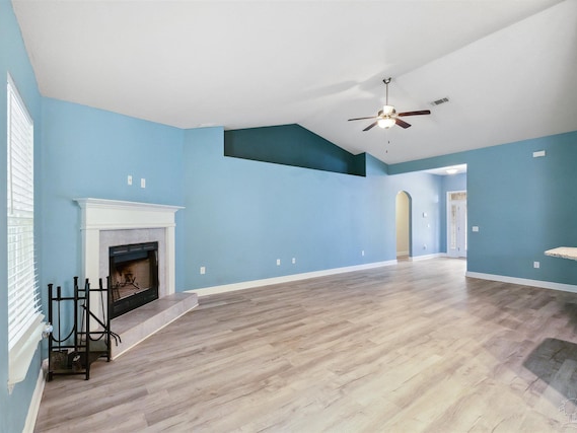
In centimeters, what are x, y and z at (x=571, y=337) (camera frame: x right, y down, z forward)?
(299, 128, 291)

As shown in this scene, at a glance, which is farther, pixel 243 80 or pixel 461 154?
pixel 461 154

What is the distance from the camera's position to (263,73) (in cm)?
308

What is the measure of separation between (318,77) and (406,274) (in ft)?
15.8

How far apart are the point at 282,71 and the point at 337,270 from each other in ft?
15.3

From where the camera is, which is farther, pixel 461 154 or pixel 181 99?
pixel 461 154

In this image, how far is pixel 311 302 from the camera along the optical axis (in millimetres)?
4247

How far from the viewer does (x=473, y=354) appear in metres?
2.55

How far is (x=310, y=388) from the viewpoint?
6.80 ft

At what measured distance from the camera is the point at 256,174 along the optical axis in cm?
528

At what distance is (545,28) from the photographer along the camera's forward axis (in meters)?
3.07

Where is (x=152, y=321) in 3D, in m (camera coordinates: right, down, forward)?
(-1.53, 1.19, 3.14)

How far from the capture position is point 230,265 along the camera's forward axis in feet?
16.2

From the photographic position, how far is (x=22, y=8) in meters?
1.71

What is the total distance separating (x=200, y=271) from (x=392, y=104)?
440cm

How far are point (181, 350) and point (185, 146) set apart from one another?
3015 mm

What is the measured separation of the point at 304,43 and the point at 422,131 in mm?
3942

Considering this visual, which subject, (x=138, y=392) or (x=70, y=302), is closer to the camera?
(x=138, y=392)

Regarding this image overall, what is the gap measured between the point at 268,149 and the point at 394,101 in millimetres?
2554

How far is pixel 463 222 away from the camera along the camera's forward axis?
9.26m

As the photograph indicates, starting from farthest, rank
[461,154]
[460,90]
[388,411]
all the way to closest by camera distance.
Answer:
[461,154], [460,90], [388,411]

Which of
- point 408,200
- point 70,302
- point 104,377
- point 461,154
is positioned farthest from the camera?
point 408,200

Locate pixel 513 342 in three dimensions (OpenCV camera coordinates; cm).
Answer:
(228, 128, 280)
